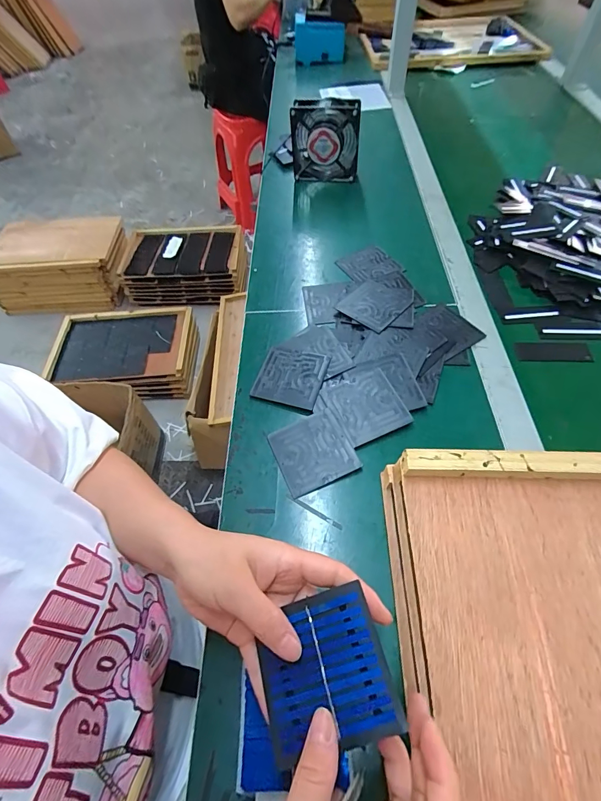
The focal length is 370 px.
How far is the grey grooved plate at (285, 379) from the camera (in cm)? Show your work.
Edges: (260, 369), (321, 385)
Real size ≈ 7.8 cm
Size in the image = √((321 − 260)² + (385 − 369)²) = 63 px
Depth = focal length × real size / size in the image = 370 × 7.8 / 63 = 45.8 cm
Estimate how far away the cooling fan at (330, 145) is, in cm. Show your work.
Edges: (325, 99), (325, 183)
Real size ≈ 15.6 cm
Size in the image = 183 − 99 = 84 px
Depth = focal length × real size / size in the image = 370 × 15.6 / 84 = 68.7 cm
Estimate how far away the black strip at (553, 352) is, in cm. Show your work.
Edges: (515, 351), (590, 352)
Real size ≈ 9.8 cm
Size in the image = √((590 − 515)² + (352 − 351)²) = 75 px
Depth = focal length × real size / size in the image = 370 × 9.8 / 75 = 48.3 cm
